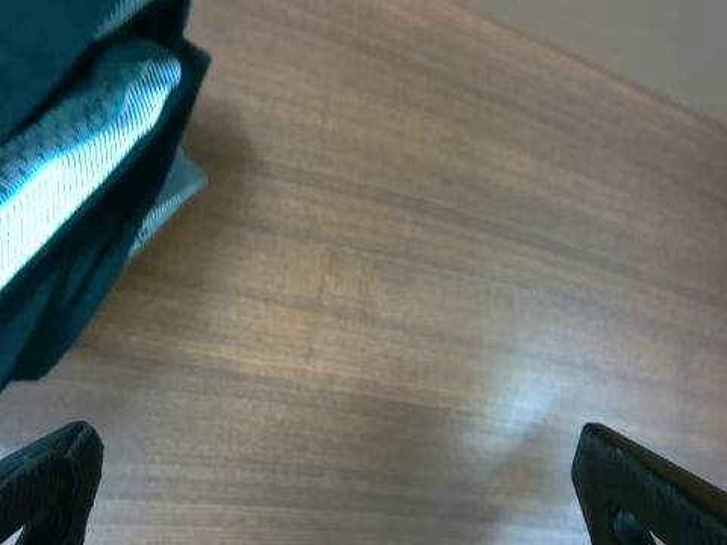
Input: Note to self: check how much farther pixel 382,473 is from the camera than the spot near 21,227. Round it.
Output: 17 centimeters
Input: Determine whether pixel 227,454 or pixel 270,159 is closer to the camera.
Output: pixel 227,454
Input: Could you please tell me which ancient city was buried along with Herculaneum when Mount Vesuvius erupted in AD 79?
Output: Pompeii was buried in that eruption too.
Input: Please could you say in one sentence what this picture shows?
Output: It shows a wood-grained surface seen from above, with some dark and pale fabric at the left and a gripper's black fingers at the lower edge.
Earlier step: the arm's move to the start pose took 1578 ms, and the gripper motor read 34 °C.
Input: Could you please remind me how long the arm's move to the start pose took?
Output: It took 1578 ms.
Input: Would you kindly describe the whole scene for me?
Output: A brown surface with a wood grain fills most of the view, with a soft patch of reflected light towards the lower right. Dark fabric with a pale, ribbed-looking section lies at the upper left, and a plain greyish area shows in the top right corner. Two black gripper fingers reach in at the bottom corners.
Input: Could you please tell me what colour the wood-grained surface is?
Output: The wood-grained surface is brown.
